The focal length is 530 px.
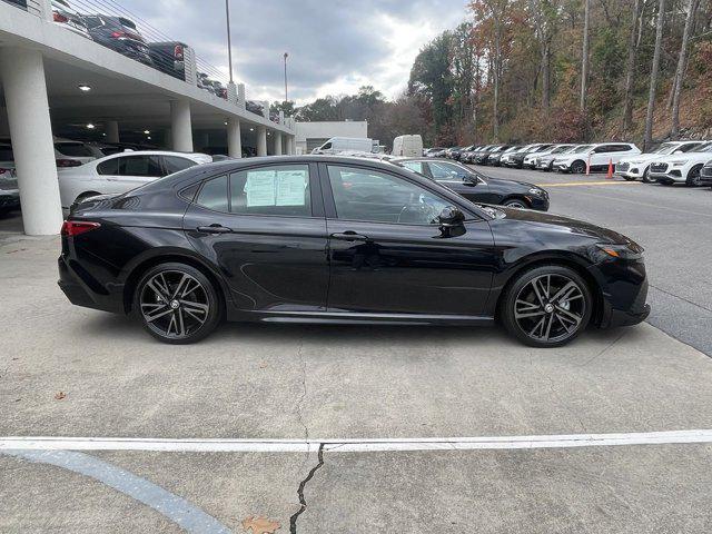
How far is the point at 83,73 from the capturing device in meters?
12.8

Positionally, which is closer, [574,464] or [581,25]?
[574,464]

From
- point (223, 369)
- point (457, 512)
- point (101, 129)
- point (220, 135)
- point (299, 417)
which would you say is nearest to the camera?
point (457, 512)

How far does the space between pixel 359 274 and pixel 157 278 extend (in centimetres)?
166

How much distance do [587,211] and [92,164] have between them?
11081mm

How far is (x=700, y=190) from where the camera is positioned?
1775cm

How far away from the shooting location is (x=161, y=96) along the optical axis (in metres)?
17.1

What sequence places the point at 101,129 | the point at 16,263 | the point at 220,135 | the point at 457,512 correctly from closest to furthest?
1. the point at 457,512
2. the point at 16,263
3. the point at 101,129
4. the point at 220,135

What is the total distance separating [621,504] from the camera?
98.9 inches

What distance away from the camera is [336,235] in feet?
13.7

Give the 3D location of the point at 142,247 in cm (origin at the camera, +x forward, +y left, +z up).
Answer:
(428, 171, 16)

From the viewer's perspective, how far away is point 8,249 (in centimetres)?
862

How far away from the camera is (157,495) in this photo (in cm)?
255

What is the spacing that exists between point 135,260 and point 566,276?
11.4 feet

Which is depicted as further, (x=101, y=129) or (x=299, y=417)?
(x=101, y=129)

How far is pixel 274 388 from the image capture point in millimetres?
3656

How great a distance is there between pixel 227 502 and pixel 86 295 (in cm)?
267

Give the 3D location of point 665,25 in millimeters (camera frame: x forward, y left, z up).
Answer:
(37594, -21788, 17016)

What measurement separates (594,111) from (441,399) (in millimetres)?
45305

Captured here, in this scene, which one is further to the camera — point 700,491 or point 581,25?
point 581,25

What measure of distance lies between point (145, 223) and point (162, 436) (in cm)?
193

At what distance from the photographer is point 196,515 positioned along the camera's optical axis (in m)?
2.42

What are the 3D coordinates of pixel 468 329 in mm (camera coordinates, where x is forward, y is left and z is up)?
(4805, -1015, -565)
